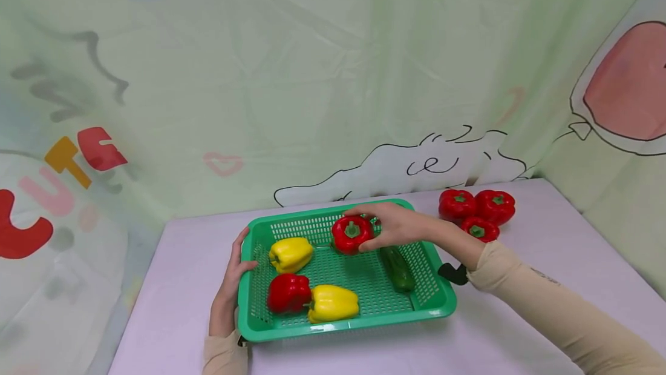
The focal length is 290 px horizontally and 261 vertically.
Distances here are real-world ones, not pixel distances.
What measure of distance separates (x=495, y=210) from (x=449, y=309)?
0.907 feet

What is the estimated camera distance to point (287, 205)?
2.503 feet

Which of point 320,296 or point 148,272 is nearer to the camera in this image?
point 320,296

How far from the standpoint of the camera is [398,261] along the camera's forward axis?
0.584 m

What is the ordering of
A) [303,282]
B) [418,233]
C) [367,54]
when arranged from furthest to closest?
1. [303,282]
2. [367,54]
3. [418,233]

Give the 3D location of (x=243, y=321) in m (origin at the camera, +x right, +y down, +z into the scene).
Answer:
(-0.146, 0.239, 0.448)

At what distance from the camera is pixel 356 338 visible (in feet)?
1.670

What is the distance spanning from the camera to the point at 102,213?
1.739 feet

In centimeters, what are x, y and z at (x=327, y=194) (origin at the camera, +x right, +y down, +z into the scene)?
(-1.4, 2.2, 74.5)

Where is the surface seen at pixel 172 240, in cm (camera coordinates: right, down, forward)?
(-41.6, 15.2, 71.6)

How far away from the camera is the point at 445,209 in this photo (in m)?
0.636

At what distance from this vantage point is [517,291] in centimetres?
35.1

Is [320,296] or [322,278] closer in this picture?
[320,296]

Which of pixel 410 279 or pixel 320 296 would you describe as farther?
pixel 410 279

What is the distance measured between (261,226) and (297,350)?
0.269m

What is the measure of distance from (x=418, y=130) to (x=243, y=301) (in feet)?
1.582

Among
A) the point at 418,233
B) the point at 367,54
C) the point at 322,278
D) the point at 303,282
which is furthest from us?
the point at 322,278

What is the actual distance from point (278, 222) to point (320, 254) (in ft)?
0.402

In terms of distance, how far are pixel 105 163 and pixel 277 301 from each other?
1.474 ft

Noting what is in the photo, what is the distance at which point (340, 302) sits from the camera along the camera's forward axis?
497mm

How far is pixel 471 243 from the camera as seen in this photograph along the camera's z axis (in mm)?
394

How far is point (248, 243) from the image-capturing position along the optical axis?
56.1 cm

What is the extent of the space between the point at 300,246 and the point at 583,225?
0.613 metres
